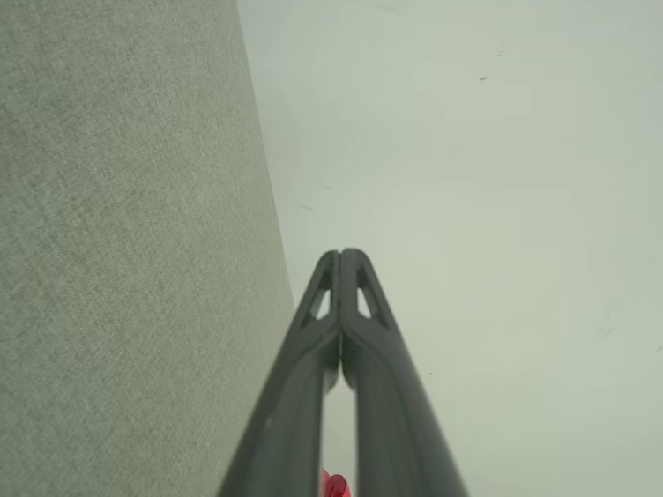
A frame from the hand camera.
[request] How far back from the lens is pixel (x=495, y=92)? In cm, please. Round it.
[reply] 52 centimeters
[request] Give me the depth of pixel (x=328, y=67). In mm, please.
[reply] 523 millimeters
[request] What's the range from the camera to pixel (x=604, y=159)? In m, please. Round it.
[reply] 0.52 meters
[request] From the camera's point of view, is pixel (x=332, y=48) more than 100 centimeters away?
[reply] No
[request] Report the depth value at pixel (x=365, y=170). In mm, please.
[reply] 584 millimeters
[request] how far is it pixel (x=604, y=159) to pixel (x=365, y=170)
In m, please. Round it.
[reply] 0.29 meters
